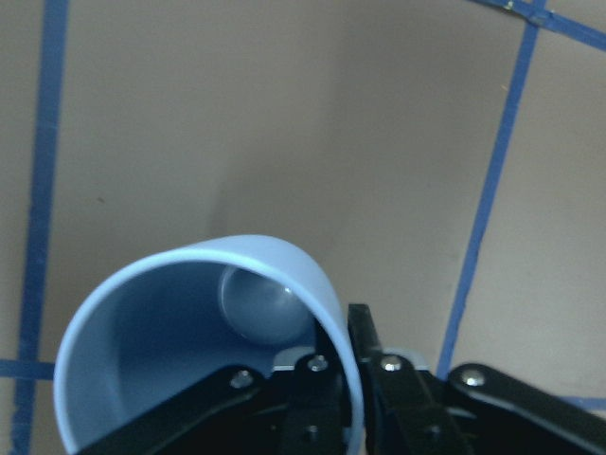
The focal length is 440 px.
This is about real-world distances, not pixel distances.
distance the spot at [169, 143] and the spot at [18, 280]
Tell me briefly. Looks like 9.7 centimeters.
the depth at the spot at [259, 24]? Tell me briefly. I'd estimate 21.6 centimeters.
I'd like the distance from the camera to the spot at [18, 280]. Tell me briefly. About 21.2 centimeters from the camera.
